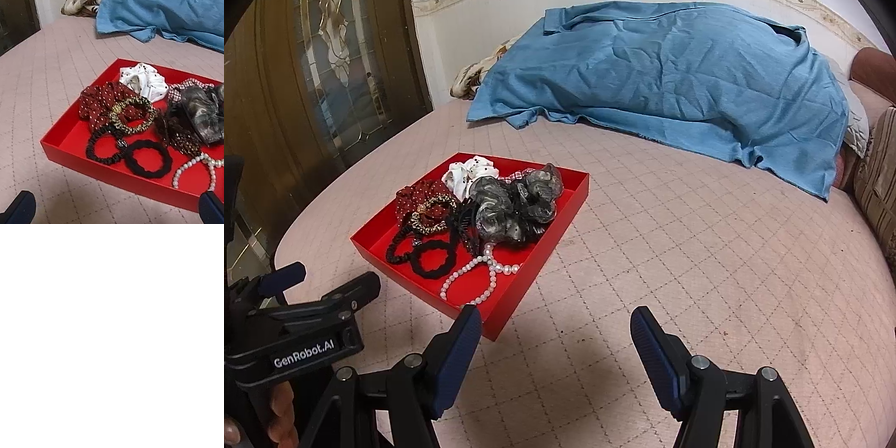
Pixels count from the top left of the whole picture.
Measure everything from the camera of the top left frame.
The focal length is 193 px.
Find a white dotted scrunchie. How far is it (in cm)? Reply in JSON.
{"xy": [145, 80], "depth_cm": 28.1}
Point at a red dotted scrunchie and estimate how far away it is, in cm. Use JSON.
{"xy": [98, 102], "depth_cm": 27.3}
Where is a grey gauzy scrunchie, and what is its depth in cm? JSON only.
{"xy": [211, 112], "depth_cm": 22.0}
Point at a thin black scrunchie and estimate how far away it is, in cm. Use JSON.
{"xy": [102, 146], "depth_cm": 24.8}
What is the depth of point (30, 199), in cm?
9.8
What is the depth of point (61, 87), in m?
0.36
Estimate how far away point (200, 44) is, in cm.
50.9
